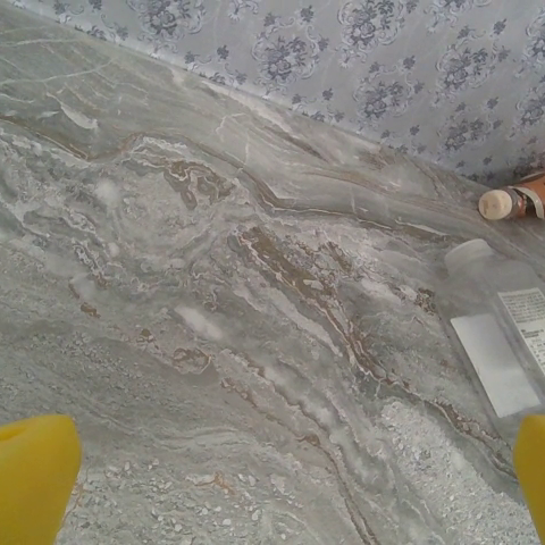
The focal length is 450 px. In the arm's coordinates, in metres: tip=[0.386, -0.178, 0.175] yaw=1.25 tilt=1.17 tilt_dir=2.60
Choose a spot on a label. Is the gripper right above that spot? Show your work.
Label: at (527, 317)
Where the gripper would land: (143, 539)
Gap right in the image: about 0.327 m
Gap up in the image: about 0.208 m
Image right, in the arm's axes = (cos(yaw), sin(yaw)) = (cos(1.25), sin(1.25)) = (0.315, 0.949)
Image up, in the arm's axes = (-sin(yaw), cos(yaw)) = (-0.949, 0.315)
Move = gap right * image right + gap up * image up = 0.327 * (0.315, 0.949) + 0.208 * (-0.949, 0.315) = (-0.094, 0.376) m
Goal = tip + move = (0.386, -0.178) + (-0.094, 0.376) = (0.292, 0.198) m
Length of the move = sqrt((-0.094)^2 + 0.376^2) = 0.388 m
Lined up (within 0.02 m)? 0.388 >= 0.02, so no
